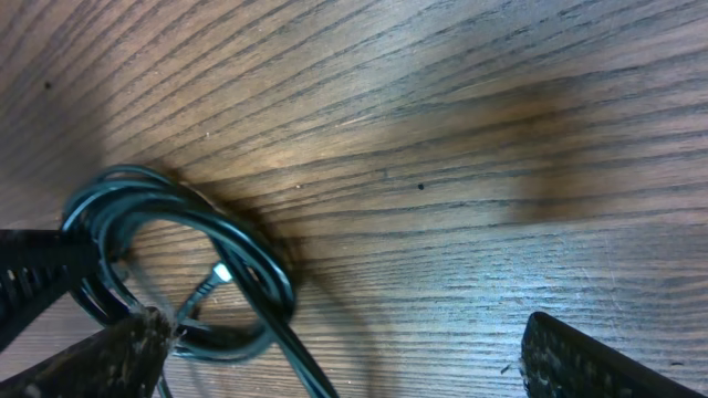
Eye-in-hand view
1. Compare the depth of the spot at pixel x=112, y=70 and the spot at pixel x=590, y=185. Which is farther?
spot at pixel x=112, y=70
2. depth of the spot at pixel x=616, y=194
Report lengths in centimeters. Just the number.
10.7
3. Does the spot at pixel x=526, y=251 appear deeper in the image than the spot at pixel x=87, y=251? Reply YES or NO.
NO.
4. Let me know the depth of the spot at pixel x=499, y=41. Report lengths in centimeters. Just the number.
10.5
5. I want to know how far the spot at pixel x=511, y=66 is from the camera. Report lengths in centimeters. Just the number.
10.6
6. what's the real distance the spot at pixel x=616, y=194 to the spot at pixel x=112, y=70
Report lengths in centimeters. Just the number.
20.4
7. How far is it from the spot at pixel x=526, y=251 over to the spot at pixel x=511, y=66, in centimeters? Just the number.
6.1
8. How far would I have to move to get from the spot at pixel x=87, y=251 to the spot at pixel x=590, y=185 in a straight line, in centimeters? Just the number.
21.8
